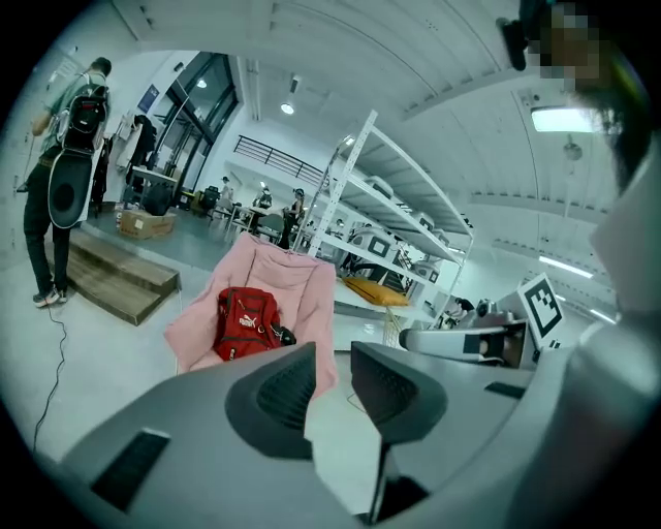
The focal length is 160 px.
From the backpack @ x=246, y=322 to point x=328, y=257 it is 9.6 feet.
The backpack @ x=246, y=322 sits 1.9 feet from the camera.
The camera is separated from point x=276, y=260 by 2.8 feet.
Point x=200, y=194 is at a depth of 11.6 feet.
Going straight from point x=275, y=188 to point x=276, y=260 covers 18.5 feet.
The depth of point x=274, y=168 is 16.8 feet.
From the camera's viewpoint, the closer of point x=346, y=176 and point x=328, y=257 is point x=346, y=176.
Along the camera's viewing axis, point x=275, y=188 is 17.6 feet out.
